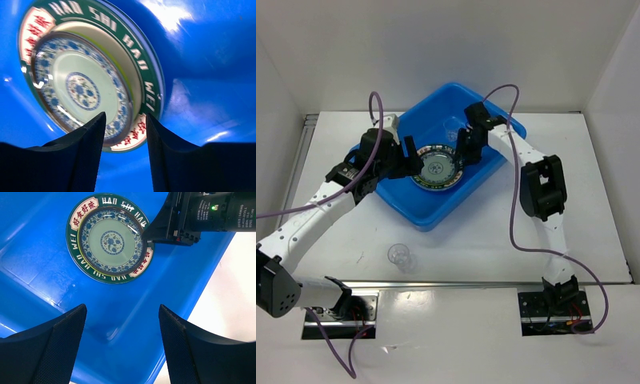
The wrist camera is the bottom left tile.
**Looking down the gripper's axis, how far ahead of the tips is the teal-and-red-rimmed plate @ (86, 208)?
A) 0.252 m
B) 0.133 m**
A) 0.252 m

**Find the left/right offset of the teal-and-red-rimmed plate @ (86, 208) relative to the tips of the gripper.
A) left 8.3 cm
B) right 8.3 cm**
A) left 8.3 cm

